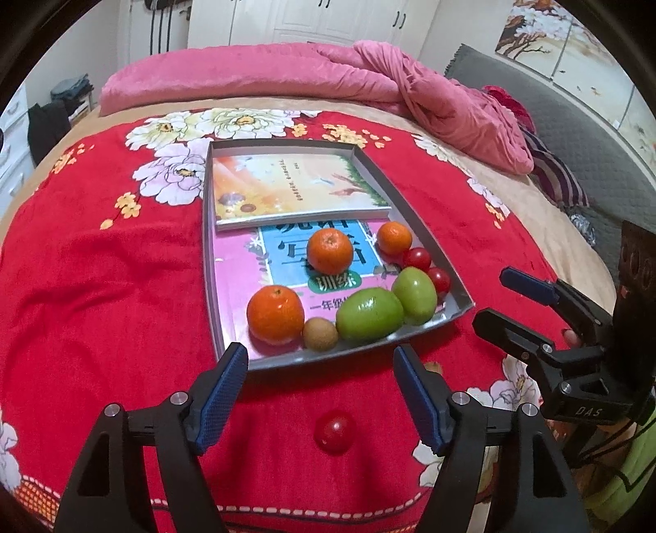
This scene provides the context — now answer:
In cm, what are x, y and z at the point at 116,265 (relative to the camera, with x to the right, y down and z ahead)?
(-19.8, -1.4, 18.3)

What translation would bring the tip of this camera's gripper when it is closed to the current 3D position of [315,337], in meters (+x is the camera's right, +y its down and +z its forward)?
(-0.004, 0.004, 0.040)

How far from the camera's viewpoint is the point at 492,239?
33.8cm

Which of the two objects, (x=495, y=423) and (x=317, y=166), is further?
(x=317, y=166)

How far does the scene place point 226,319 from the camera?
0.603 feet

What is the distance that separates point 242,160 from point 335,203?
0.471 feet

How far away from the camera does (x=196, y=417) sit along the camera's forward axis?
6.6 cm

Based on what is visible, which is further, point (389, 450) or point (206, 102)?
point (206, 102)

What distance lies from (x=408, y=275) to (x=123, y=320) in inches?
9.84

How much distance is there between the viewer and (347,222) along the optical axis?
28.0cm

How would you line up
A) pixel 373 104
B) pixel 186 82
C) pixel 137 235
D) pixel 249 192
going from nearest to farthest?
pixel 137 235 → pixel 249 192 → pixel 186 82 → pixel 373 104

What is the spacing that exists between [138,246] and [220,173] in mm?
137

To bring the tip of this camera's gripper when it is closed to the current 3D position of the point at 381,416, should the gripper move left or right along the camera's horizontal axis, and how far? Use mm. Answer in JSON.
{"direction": "right", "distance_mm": 45}

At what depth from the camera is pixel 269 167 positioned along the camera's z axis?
0.301m

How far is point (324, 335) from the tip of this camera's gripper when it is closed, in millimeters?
41

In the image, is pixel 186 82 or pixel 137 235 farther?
pixel 186 82

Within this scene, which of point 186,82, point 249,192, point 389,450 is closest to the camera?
point 389,450

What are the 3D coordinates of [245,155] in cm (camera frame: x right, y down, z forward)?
(-10.7, -17.3, 30.8)

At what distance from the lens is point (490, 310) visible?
0.122 m

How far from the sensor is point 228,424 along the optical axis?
5.59 inches

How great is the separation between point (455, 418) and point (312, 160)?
35.1cm

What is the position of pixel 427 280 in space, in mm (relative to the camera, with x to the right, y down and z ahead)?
(90, 0, 206)

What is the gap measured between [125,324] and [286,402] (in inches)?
5.84

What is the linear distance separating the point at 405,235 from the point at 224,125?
361mm

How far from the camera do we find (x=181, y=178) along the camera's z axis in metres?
0.262

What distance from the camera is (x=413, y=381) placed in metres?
0.088

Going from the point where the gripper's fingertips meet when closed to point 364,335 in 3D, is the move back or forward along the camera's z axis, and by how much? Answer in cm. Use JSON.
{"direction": "forward", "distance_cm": 4.0}
